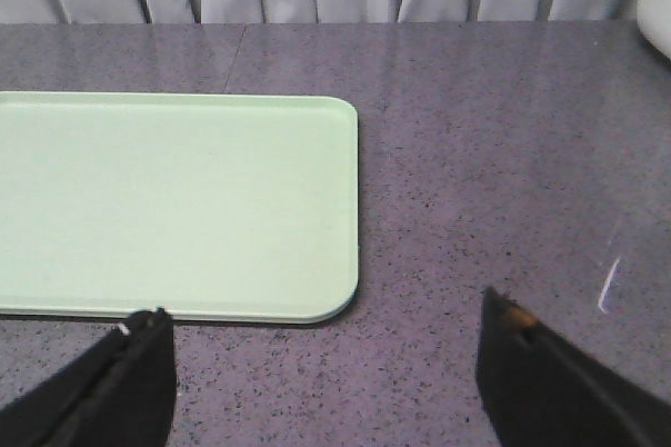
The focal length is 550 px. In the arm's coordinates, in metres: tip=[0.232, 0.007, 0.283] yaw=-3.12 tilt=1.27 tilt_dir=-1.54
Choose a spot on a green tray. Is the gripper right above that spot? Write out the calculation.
Green tray: at (159, 196)
Going straight down, the gripper lands: below the picture
Error right in the picture ≈ -0.133 m
Error up in the picture ≈ 0.267 m
Picture right, in the arm's axes = (cos(yaw), sin(yaw)) = (cos(-3.12), sin(-3.12)) = (-1.000, -0.022)
Picture up, in the arm's axes = (-sin(yaw), cos(yaw)) = (0.022, -1.000)
Move = error right × picture right + error up × picture up = -0.133 × (-1.000, -0.022) + 0.267 × (0.022, -1.000) = (0.139, -0.264) m
New position = tip + move = (0.232, 0.007) + (0.139, -0.264) = (0.371, -0.257) m
Distance to move = √(0.139² + (-0.264)²) = 0.298 m
Lined up (within 0.02 m)? 0.298 ≥ 0.02, so no
